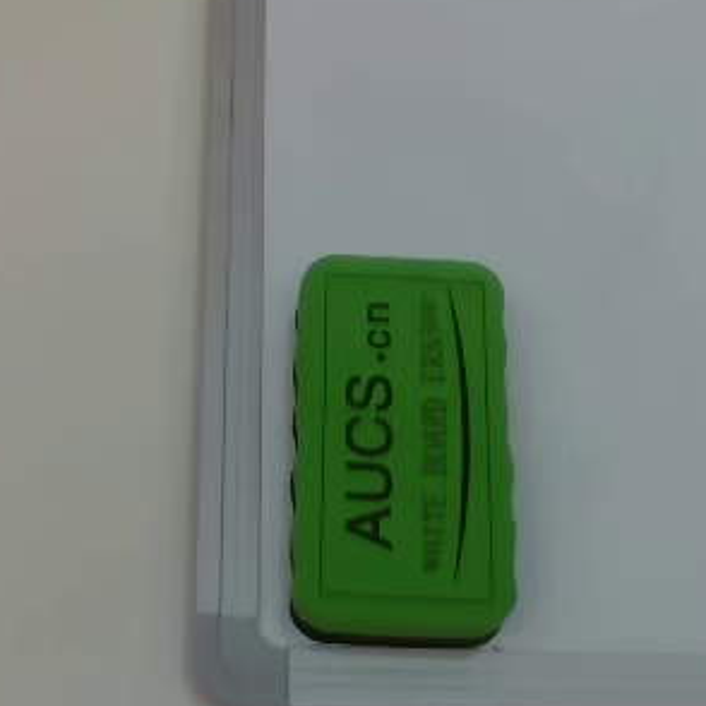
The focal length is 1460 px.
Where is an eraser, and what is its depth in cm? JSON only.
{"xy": [402, 450], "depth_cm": 38.5}
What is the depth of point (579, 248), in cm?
44.1
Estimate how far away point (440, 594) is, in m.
0.369
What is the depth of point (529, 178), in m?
0.449
